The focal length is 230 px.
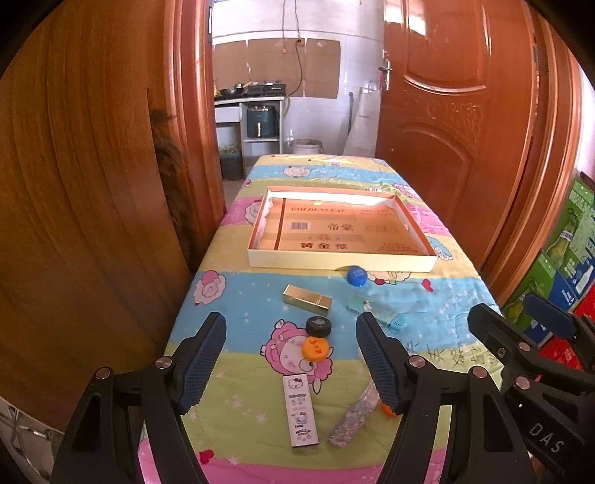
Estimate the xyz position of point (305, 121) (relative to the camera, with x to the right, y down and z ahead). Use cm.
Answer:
(11.7, -131.7, 200.4)

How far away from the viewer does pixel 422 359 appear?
7.2cm

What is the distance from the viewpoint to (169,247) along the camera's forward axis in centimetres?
28.3

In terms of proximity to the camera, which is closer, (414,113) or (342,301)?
(342,301)

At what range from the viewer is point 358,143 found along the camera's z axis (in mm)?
1568

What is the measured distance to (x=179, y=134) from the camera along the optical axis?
27.3cm

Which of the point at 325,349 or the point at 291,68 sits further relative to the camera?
the point at 291,68

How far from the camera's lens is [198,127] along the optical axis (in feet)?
1.050

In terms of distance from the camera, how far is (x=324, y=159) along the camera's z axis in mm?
773

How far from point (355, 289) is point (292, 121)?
2.170 m

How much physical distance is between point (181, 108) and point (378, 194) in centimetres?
43.9

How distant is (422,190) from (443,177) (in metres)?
0.145

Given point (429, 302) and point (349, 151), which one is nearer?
point (429, 302)

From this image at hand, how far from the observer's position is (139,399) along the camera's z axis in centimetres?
5.7

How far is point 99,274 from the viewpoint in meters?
0.151

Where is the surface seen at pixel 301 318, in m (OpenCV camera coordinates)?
(0.010, 0.079, 0.278)

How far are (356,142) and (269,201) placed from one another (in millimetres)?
1419

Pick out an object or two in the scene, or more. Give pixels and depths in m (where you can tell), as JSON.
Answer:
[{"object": "teal tube", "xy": [375, 313]}, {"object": "striped cartoon blanket", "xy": [238, 298], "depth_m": 0.299}, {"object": "Hello Kitty strip", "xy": [299, 410], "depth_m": 0.186}, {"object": "clear glitter case", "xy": [353, 416]}, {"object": "black cap", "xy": [318, 326], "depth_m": 0.250}, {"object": "gold box", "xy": [306, 299], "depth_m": 0.280}]
